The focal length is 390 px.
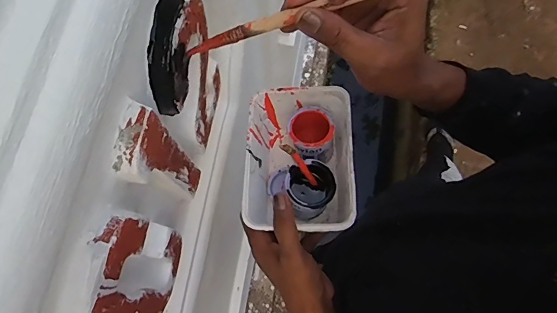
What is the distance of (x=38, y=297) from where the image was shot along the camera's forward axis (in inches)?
6.46

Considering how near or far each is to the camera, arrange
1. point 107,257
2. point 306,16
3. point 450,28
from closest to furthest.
point 107,257 < point 306,16 < point 450,28

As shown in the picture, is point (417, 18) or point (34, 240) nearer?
point (34, 240)

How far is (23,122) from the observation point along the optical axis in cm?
15.7

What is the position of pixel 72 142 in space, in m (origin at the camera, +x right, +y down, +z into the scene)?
(-0.091, -0.006, 0.172)

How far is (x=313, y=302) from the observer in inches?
15.41

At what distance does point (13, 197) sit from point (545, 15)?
1870 mm

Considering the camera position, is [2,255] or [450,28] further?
[450,28]

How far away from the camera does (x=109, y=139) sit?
0.263 m

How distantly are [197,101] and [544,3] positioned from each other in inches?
66.09

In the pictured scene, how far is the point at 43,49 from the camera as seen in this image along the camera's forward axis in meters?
0.163

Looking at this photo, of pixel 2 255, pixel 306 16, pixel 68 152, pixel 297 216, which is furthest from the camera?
pixel 297 216

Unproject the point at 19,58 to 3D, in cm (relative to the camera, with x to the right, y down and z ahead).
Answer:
(-10.5, -4.0, 15.8)

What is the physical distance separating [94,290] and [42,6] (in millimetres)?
162

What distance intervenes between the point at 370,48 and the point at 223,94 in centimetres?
28.6

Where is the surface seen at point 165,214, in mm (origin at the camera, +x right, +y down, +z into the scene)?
(-120, 61, 414)

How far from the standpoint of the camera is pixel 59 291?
23.5 cm

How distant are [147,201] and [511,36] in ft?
5.317

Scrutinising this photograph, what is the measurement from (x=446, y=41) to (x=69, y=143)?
63.00 inches

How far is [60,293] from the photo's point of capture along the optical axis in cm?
23.5

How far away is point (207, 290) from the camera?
102.8 centimetres

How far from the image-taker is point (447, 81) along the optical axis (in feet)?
1.112
